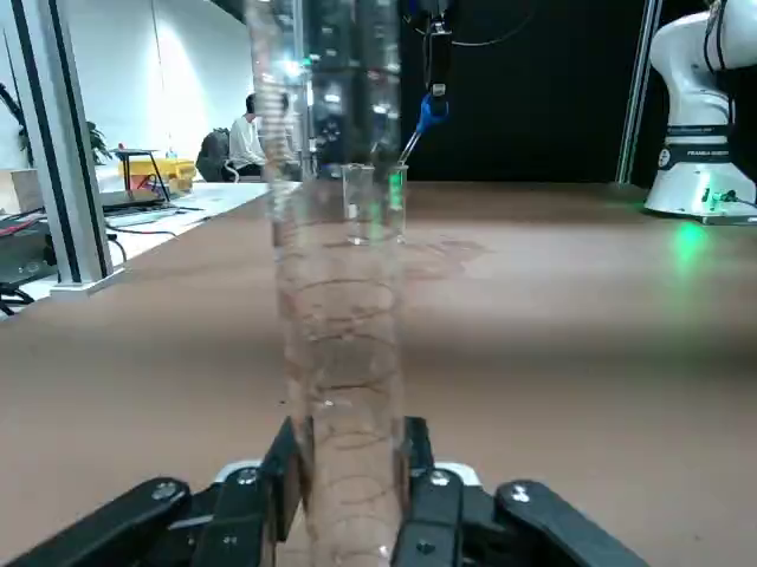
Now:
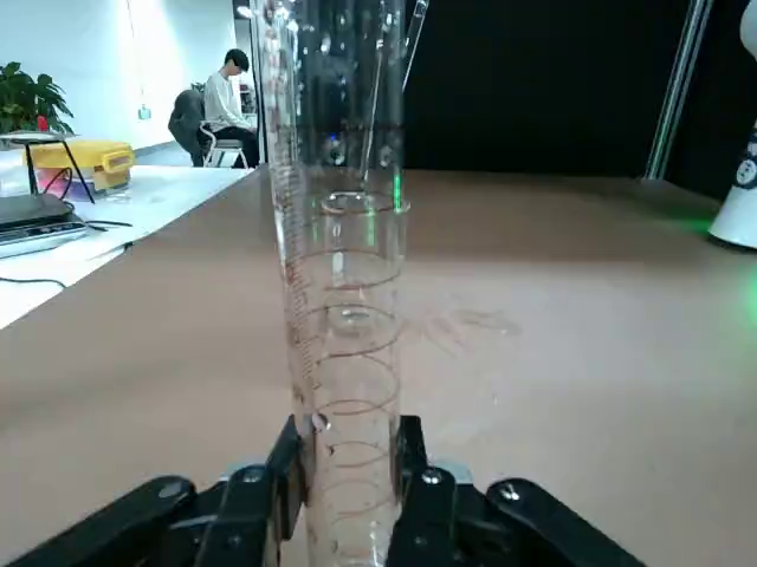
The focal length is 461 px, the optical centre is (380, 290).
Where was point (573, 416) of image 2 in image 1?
[507, 274]
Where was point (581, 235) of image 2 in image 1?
[544, 212]
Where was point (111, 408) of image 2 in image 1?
[233, 272]
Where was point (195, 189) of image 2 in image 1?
[243, 193]
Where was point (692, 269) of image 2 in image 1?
[620, 225]
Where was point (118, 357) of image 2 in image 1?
[227, 257]
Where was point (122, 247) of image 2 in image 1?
[203, 219]
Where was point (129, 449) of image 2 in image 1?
[250, 282]
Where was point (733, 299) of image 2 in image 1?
[641, 237]
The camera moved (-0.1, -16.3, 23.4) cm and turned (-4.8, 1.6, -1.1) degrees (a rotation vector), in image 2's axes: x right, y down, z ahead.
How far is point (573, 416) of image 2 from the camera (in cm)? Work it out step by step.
Match in image 1: (507, 274)
Lens distortion: small
Without the rotation = (507, 274) rotated by (4.8, -1.6, 1.1) degrees = (495, 238)
Disparity in y = 238 - 416 = -178 px
Pixels from centre = 238 - 290 = -52 px
Depth = (focal length * move down - pixels from centre * move ahead) / disparity = (461 * (-16.3) - (-52) * 23.4) / (-178) = (-7514.3 - (-1216.8)) / (-178) = -6297.5 / (-178) = 35.4 cm
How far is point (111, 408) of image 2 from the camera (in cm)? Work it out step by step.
Match in image 1: (233, 272)
Lens distortion: small
Without the rotation = (233, 272) rotated by (4.8, -1.6, 1.1) degrees = (218, 230)
Disparity in y = 230 - 408 = -178 px
Pixels from centre = 230 - 290 = -60 px
Depth = (focal length * move down - pixels from centre * move ahead) / disparity = (461 * (-16.3) - (-60) * 23.4) / (-178) = (-7514.3 - (-1404)) / (-178) = -6110.3 / (-178) = 34.3 cm
